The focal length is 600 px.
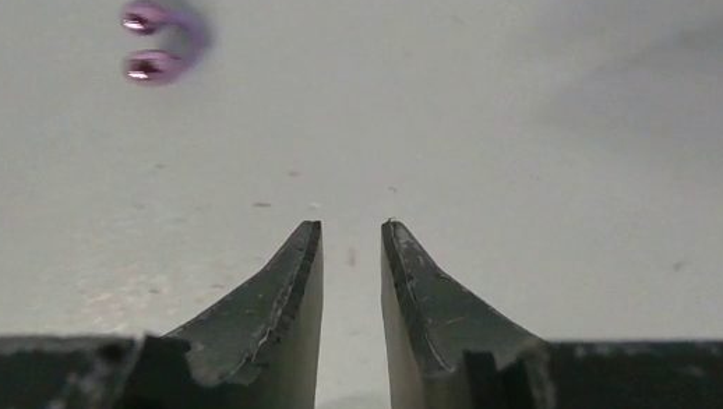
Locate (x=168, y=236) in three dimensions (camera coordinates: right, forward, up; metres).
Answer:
(-0.075, 0.232, -0.012)

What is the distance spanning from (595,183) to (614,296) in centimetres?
4.0

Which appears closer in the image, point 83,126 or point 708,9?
point 708,9

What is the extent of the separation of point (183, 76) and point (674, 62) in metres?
0.159

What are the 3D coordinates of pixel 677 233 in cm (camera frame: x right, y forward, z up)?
(10.0, 19.1, -0.9)

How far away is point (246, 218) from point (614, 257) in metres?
0.128

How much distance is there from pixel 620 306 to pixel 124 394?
0.198m

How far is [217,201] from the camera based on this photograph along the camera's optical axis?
222 mm

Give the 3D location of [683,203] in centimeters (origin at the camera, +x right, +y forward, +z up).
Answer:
(10.0, 18.7, 0.1)

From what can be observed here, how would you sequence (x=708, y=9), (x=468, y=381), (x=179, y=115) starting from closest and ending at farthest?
1. (x=468, y=381)
2. (x=708, y=9)
3. (x=179, y=115)

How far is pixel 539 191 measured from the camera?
7.71 inches

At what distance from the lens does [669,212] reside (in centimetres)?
18.9

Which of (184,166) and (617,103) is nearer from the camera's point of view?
(617,103)

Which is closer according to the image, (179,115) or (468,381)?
(468,381)

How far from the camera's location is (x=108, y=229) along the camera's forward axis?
0.778 feet

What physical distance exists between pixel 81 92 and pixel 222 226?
0.073 m

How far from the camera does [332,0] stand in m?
0.189

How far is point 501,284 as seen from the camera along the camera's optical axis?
209mm

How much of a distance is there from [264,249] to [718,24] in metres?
0.164

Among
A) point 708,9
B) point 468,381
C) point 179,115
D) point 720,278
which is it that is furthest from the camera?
point 179,115

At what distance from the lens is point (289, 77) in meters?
0.201

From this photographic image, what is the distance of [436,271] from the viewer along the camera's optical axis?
4.26 inches

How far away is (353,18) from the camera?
19.0cm
